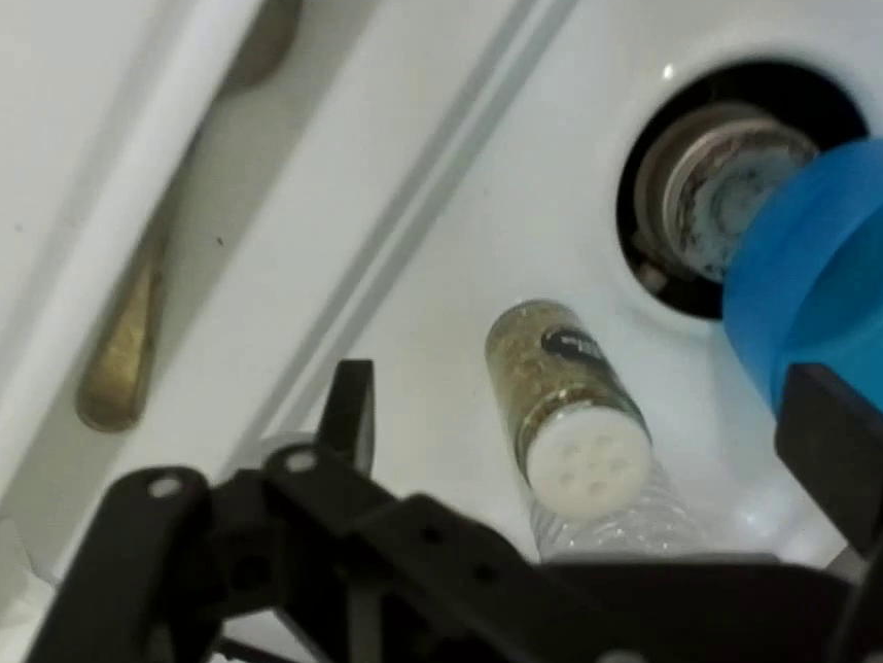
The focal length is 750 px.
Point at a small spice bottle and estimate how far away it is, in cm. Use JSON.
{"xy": [574, 423], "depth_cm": 21.4}
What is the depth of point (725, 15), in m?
0.27
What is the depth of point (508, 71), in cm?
26.0
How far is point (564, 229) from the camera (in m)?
0.29
